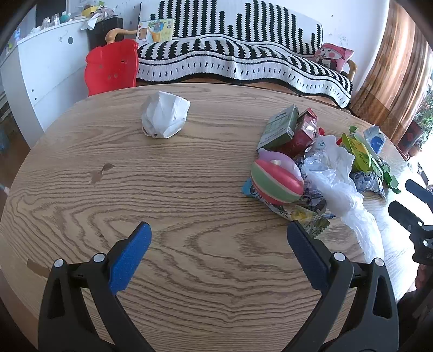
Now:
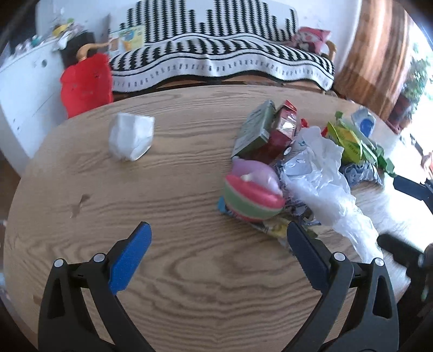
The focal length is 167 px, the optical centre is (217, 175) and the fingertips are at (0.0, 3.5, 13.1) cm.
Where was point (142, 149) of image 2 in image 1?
[174, 130]
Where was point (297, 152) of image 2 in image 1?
[317, 150]
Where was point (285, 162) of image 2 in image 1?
[306, 158]
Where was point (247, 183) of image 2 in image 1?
[276, 167]
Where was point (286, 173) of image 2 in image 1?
[306, 167]
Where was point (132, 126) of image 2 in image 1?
[171, 105]
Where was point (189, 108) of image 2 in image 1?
[217, 103]
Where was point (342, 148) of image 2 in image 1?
[353, 156]
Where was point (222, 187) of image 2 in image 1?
[248, 173]
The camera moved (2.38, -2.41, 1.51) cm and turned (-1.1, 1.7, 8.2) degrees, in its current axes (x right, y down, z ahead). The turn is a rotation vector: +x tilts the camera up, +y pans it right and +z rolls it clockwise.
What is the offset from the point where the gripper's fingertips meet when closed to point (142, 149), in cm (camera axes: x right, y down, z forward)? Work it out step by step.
In image 1: (174, 130)
Lens distortion: too large to triangulate
Estimated depth ~ 20.2 cm
Right of the camera ~ -9.8 cm
Down from the camera ~ -3.4 cm
From the fingertips = (right, down, depth) - fingertips = (-9.8, -3.4, 20.2) - (0.0, 3.5, 13.1) = (-9.8, -6.9, 7.1) cm
Is that point where the fingertips would close? no
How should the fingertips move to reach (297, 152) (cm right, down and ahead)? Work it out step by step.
In image 1: (317, 150)
Lens distortion: too large to triangulate
Estimated depth ~ 16.7 cm
Right of the camera ~ 8.8 cm
Down from the camera ~ -2.6 cm
From the fingertips = (right, down, depth) - fingertips = (8.8, -2.6, 16.7) - (0.0, 3.5, 13.1) = (8.8, -6.1, 3.6) cm
Is that point where the fingertips would close? no
